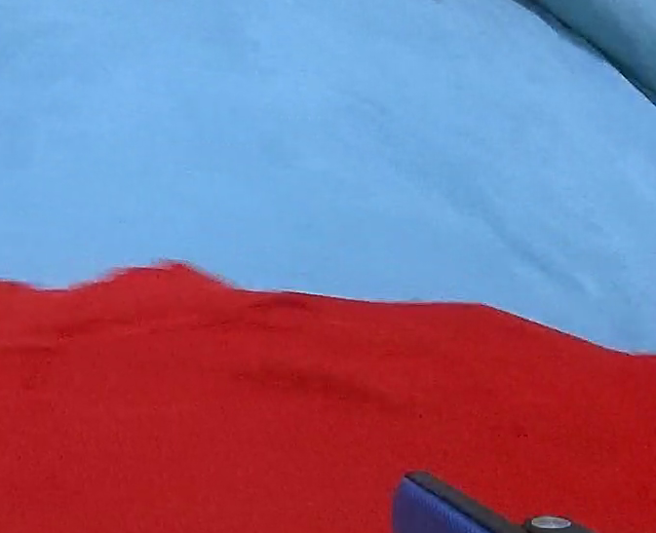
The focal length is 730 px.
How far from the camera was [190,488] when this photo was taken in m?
0.224

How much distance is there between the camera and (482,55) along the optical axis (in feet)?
1.906

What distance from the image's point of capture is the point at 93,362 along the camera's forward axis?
0.845 feet

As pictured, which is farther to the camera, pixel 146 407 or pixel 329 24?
pixel 329 24

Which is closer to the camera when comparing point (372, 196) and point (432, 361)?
point (432, 361)

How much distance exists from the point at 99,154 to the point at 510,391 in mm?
248

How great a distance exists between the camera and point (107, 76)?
456 millimetres

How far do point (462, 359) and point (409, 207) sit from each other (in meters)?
0.119

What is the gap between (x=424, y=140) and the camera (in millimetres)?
448

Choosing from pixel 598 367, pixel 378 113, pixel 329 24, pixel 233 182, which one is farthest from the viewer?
pixel 329 24

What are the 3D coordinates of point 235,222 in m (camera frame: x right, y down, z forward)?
(-0.045, -0.022, 0.353)

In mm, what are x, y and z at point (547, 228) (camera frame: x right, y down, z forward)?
(125, -22, 396)

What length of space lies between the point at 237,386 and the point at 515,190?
23.2cm

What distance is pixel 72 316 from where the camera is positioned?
27.6 cm

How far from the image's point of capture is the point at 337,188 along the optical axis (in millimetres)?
391

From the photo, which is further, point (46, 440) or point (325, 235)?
point (325, 235)

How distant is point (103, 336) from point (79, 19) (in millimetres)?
355

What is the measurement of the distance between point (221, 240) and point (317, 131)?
4.98 inches

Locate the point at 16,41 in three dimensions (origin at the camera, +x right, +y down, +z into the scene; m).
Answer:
(-0.223, -0.171, 0.482)

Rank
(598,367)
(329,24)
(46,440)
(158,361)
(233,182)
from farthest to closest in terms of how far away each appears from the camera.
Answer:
(329,24) → (233,182) → (598,367) → (158,361) → (46,440)

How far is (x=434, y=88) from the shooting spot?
0.512 metres

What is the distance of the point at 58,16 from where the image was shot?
0.526 metres

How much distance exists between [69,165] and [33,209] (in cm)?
4.4
